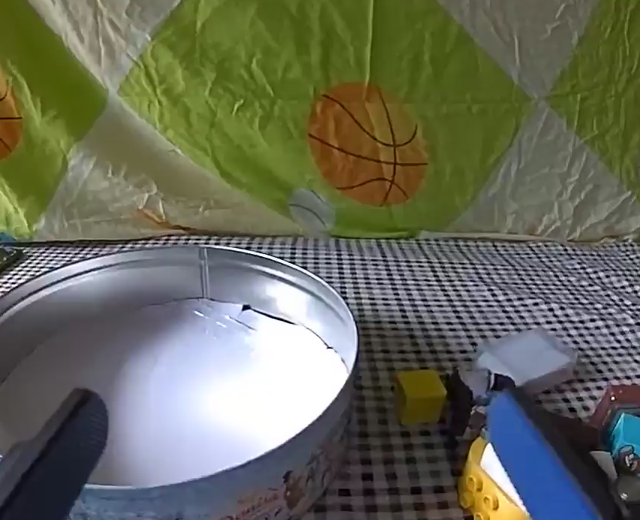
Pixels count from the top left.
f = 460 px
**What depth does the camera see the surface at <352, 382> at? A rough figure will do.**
24cm from the camera.

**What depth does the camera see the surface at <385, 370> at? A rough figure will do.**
35cm from the camera.

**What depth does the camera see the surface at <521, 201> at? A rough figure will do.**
61cm from the camera.

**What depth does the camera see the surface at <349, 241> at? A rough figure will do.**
62cm from the camera.

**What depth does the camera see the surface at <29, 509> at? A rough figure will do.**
6cm from the camera.

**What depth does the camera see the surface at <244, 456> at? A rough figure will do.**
25cm from the camera.

